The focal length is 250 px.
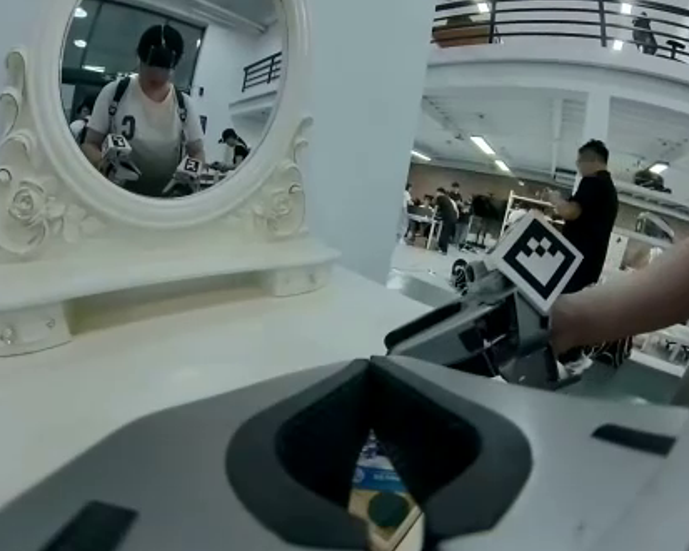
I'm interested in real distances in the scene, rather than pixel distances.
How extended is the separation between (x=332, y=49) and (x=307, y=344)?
70.4cm

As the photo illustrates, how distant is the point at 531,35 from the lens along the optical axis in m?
1.47

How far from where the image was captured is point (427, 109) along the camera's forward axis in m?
3.09

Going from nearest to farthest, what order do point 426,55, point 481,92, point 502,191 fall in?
point 426,55 < point 481,92 < point 502,191

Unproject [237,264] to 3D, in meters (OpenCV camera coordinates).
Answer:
(-0.200, -0.017, 0.461)

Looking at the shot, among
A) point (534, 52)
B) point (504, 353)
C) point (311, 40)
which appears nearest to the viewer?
point (504, 353)

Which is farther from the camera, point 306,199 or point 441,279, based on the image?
point 441,279

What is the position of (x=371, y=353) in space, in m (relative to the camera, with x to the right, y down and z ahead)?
(0.045, 0.135, 0.433)

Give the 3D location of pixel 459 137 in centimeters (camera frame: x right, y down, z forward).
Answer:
(186.8, -220.8, 344.8)

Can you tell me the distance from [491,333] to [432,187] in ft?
16.33

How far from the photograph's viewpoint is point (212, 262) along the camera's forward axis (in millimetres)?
446

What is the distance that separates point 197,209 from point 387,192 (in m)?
0.69

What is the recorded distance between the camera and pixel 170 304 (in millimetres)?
450

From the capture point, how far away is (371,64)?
0.61 m

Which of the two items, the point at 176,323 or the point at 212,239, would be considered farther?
the point at 212,239

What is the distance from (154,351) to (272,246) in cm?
33.9

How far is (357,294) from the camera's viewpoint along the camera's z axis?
0.64 metres

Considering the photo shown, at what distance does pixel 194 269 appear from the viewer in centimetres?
40.8

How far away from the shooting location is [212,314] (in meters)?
0.46

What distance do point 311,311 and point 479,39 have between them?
3315 millimetres

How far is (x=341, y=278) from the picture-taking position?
724 millimetres

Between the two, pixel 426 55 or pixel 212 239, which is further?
pixel 426 55

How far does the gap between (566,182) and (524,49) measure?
310.2 centimetres
